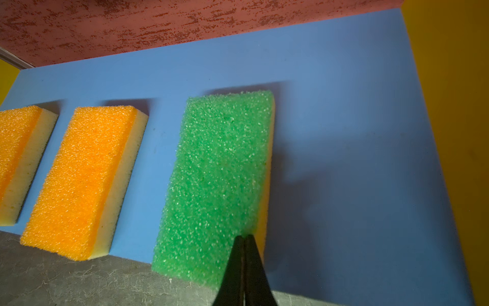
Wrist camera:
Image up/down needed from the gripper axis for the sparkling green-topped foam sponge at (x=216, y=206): Up
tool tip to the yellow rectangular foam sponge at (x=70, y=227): 13.3 centimeters
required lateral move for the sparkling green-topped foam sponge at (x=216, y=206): Left
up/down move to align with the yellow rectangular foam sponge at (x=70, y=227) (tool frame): 2.1 centimeters down
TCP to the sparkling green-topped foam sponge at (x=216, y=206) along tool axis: 1.7 centimeters
